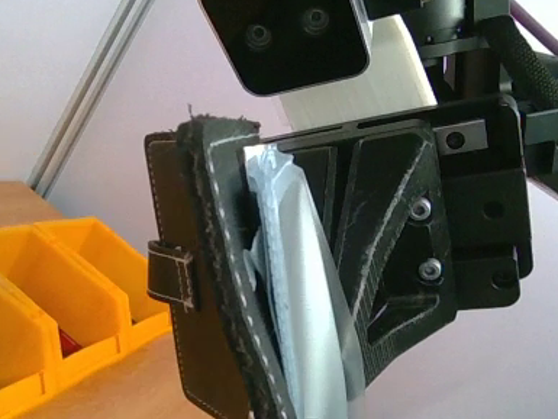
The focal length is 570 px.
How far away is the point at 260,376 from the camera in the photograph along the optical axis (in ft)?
0.277

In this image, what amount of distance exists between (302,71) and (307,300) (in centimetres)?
9.8

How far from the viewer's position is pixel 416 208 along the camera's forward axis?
0.173 m

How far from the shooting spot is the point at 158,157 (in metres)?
0.111

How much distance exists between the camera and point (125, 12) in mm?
864

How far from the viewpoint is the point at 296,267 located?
10.0cm

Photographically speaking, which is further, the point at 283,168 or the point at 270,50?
the point at 270,50

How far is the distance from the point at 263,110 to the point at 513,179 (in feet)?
2.177

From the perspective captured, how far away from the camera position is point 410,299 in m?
0.180

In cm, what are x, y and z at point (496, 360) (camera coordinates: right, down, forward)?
(29.7, 20.5, 75.4)

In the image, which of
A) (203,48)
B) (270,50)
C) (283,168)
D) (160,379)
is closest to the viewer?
(283,168)

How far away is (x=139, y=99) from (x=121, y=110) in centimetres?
3.7

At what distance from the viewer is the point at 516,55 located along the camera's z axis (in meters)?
0.251

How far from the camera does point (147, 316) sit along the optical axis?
28.14 inches

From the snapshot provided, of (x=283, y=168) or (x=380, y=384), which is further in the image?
(x=380, y=384)

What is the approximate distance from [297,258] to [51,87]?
0.837 m

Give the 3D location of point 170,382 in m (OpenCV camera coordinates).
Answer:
(-0.130, 0.207, 0.666)

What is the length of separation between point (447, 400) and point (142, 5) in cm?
72.4

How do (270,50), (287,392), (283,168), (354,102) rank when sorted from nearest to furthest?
1. (287,392)
2. (283,168)
3. (270,50)
4. (354,102)

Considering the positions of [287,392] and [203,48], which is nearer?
[287,392]

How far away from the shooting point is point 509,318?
0.747 metres

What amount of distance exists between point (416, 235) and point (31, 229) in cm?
55.3

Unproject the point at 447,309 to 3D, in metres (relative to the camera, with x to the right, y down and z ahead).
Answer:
(0.055, 0.033, 0.182)
